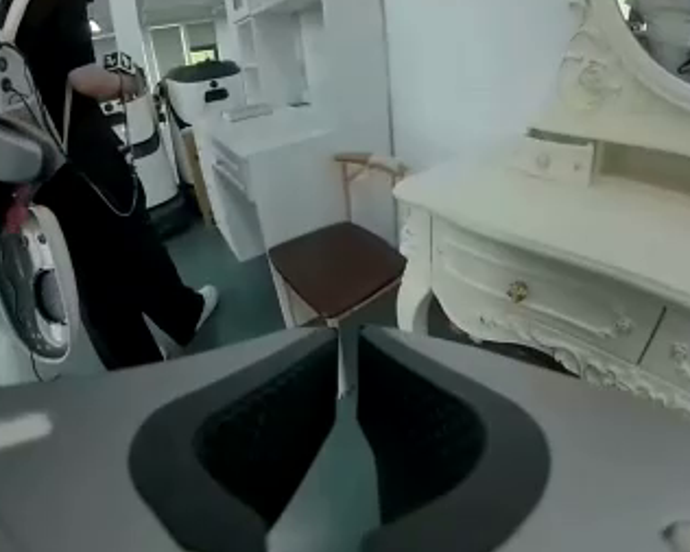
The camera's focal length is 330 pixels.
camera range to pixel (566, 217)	51.3 centimetres
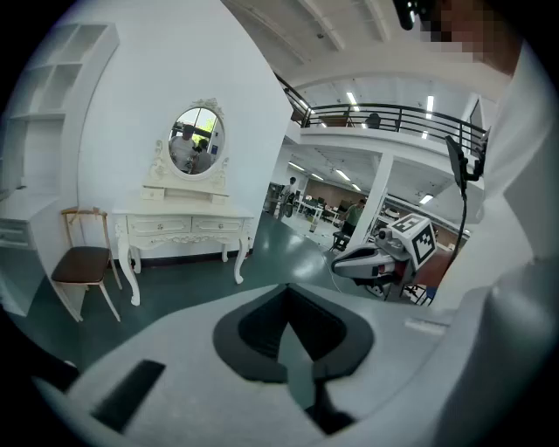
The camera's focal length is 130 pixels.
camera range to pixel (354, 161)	380.3 centimetres
